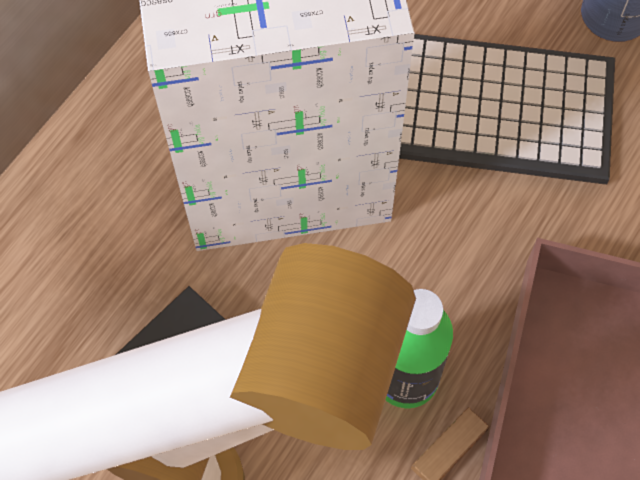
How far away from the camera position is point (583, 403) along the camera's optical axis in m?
0.939

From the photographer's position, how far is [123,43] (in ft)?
3.567

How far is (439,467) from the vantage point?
2.971 feet

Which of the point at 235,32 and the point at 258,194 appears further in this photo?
the point at 258,194

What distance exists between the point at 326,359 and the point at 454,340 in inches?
20.85

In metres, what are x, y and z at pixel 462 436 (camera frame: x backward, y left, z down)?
(-0.916, -0.115, 0.159)

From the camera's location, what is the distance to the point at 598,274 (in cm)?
96.7

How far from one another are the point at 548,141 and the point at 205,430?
62.1 cm

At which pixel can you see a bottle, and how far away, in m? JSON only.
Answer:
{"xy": [421, 353], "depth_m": 0.826}

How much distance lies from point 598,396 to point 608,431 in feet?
0.099

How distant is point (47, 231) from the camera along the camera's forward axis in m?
1.008

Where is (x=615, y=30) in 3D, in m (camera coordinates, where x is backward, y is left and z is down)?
(-1.063, -0.278, -0.197)

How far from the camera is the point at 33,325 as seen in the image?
0.972 metres

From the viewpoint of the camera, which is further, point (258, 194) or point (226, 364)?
point (258, 194)

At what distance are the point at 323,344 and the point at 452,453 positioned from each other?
1.604ft

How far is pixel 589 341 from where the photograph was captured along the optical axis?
0.960 meters

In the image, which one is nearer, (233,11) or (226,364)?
(226,364)

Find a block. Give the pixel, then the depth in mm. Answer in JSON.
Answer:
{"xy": [450, 446], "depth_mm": 912}

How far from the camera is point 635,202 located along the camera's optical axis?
1.016m
